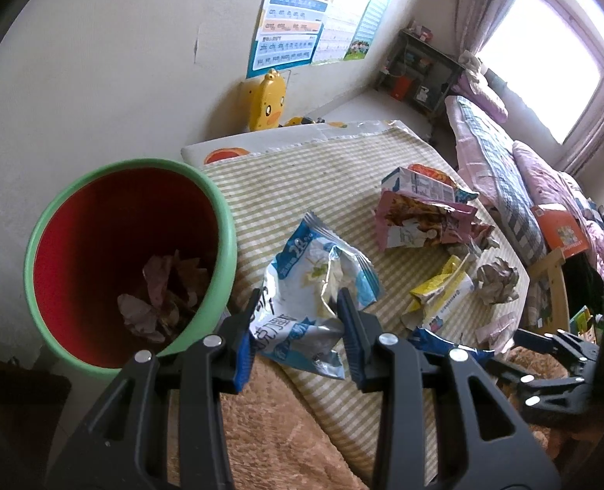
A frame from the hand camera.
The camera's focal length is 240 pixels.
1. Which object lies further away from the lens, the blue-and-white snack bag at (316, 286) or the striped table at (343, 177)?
the striped table
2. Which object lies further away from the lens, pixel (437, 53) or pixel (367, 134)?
pixel (437, 53)
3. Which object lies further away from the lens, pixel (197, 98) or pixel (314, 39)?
pixel (314, 39)
